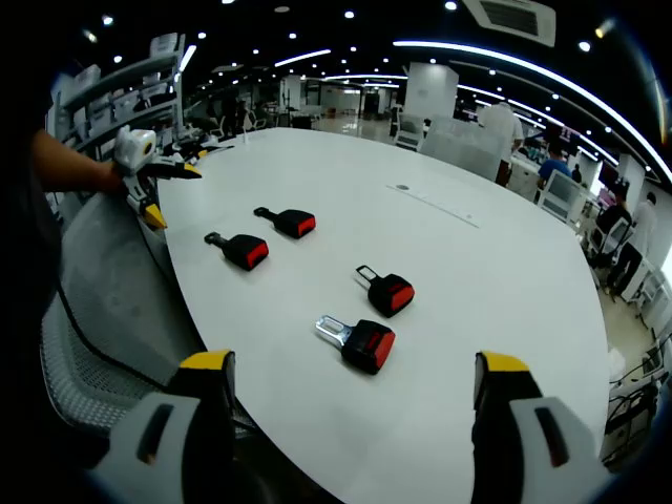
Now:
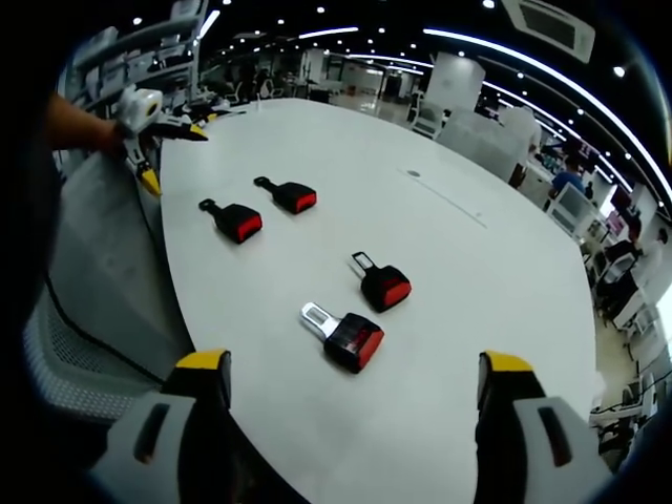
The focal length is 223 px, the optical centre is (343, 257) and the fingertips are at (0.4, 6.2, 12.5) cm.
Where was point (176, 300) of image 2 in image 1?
[195, 328]
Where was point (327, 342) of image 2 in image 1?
[343, 349]
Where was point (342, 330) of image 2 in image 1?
[356, 335]
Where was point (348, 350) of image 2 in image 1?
[364, 353]
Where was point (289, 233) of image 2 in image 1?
[294, 256]
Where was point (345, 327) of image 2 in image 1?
[359, 332]
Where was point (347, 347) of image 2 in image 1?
[363, 351]
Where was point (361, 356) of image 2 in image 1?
[377, 357]
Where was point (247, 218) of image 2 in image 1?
[254, 247]
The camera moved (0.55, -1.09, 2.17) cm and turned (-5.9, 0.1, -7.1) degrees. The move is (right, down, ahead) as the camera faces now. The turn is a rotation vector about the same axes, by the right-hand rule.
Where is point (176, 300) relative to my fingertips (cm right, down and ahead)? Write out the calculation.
Match in image 1: (195, 328)
Lens distortion: too large to triangulate
Depth by eye ≈ 22.7 cm
Right of the camera ≈ -21.8 cm
Down from the camera ≈ 5.6 cm
Offset = (right, down, depth) - fingertips = (-21.8, 5.6, 22.7) - (0.4, 6.2, 12.5) = (-22.2, -0.6, 10.2) cm
Would the fingertips close on that exact spot? no
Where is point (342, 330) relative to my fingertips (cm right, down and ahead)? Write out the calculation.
Match in image 1: (356, 335)
Lens distortion: too large to triangulate
Depth by eye ≈ 20.8 cm
Right of the camera ≈ -0.1 cm
Down from the camera ≈ 7.0 cm
Offset = (right, down, depth) - fingertips = (-0.1, 7.0, 20.8) - (0.4, 6.2, 12.5) = (-0.5, 0.8, 8.3) cm
Would the fingertips close on that exact spot? no
